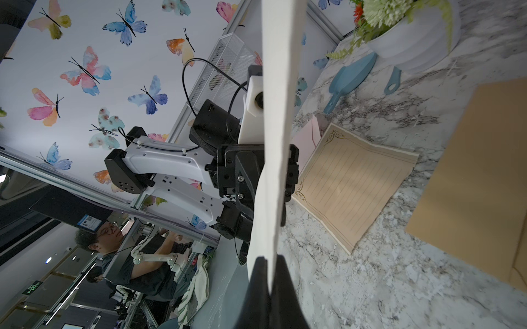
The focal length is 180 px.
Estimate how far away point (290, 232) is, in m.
0.465
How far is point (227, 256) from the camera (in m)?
0.714
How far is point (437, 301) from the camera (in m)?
0.198
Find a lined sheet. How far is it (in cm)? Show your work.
Pixel: (354, 174)
Opposite edges: (314, 151), (384, 204)
Size in the image = √((384 − 314)² + (204 − 151)²) = 88 px
Actual size ≈ 16.9 cm
Depth = focal length × actual size ÷ size in the image = 180 × 16.9 ÷ 88 = 34.6 cm
